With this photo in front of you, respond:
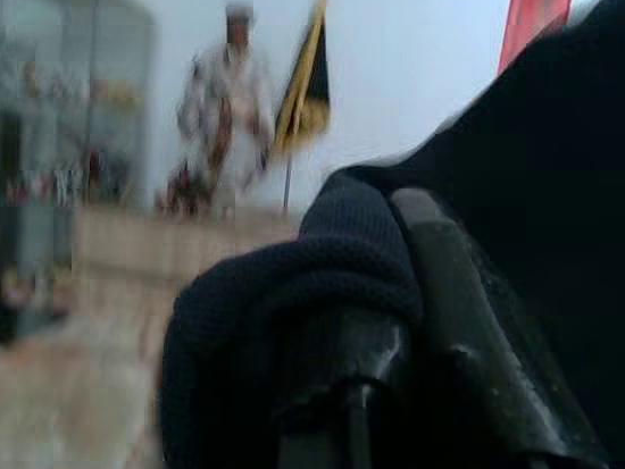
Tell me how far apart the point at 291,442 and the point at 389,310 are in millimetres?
27

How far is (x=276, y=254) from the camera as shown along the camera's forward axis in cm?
6.1

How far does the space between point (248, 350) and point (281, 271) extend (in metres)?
0.012

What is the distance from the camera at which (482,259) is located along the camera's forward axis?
68 mm

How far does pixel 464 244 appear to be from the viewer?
0.070m

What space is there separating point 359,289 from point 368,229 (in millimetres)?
12

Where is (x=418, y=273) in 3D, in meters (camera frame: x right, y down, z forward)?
(0.015, 0.006, 0.067)

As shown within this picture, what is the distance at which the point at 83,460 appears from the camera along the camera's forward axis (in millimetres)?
560

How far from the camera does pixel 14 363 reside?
827 millimetres

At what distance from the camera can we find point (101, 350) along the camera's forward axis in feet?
2.914

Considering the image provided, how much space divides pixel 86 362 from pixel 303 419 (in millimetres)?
901

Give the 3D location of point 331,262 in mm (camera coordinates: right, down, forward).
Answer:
(2, 4, 61)

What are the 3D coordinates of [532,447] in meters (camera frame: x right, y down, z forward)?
(0.031, 0.030, 0.066)

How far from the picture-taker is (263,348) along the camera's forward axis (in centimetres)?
6.2

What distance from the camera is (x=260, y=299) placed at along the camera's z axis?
6.1 cm

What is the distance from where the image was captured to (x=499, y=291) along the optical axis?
6.4 cm
